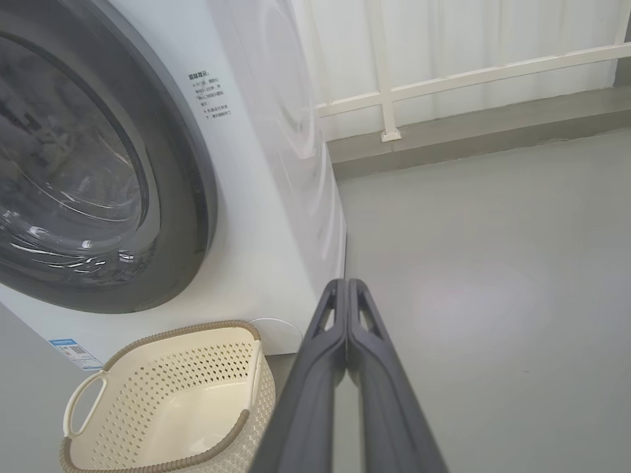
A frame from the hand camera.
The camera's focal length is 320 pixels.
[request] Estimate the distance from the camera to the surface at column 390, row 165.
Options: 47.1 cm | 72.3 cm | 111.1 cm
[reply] 111.1 cm
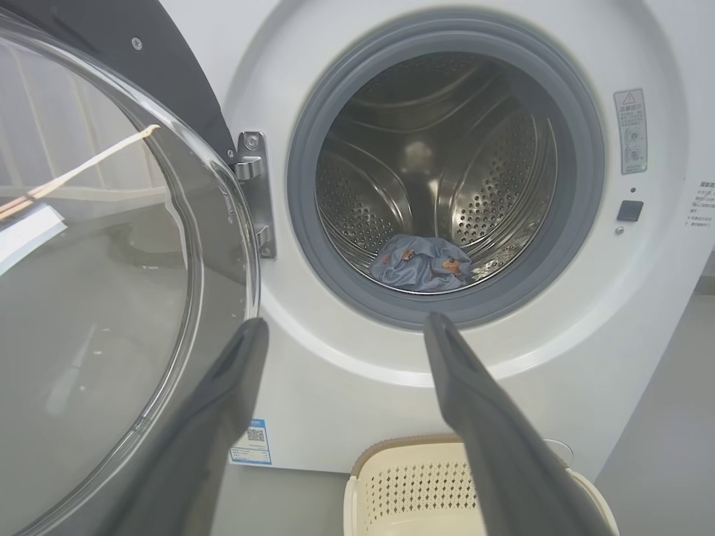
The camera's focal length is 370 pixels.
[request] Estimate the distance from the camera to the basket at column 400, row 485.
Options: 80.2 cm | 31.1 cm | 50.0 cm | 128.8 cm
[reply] 50.0 cm
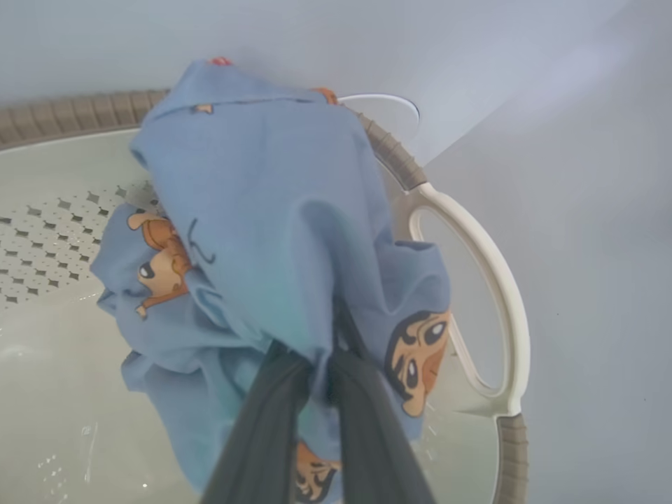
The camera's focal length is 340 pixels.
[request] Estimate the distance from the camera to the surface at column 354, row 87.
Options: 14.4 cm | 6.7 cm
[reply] 14.4 cm
